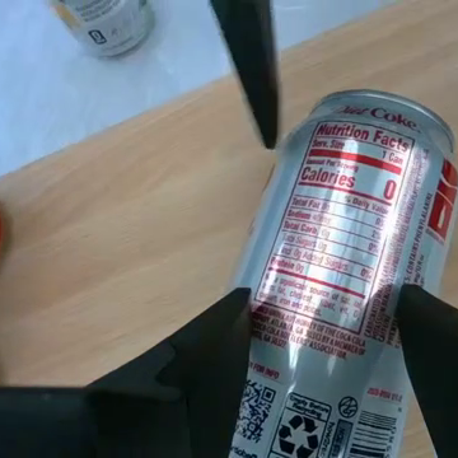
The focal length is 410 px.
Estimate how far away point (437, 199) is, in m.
0.114
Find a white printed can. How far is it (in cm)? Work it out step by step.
Pixel: (110, 24)
Edges: (69, 27), (152, 27)
Apparent size = 152 − 69 = 83 px
Real size ≈ 4.9 cm
Distance from the camera = focal length × real size / apparent size = 410 × 4.9 / 83 = 24.2 cm
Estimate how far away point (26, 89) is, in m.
0.270
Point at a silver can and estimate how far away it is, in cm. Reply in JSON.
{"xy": [353, 224], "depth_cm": 10.6}
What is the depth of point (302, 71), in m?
0.183
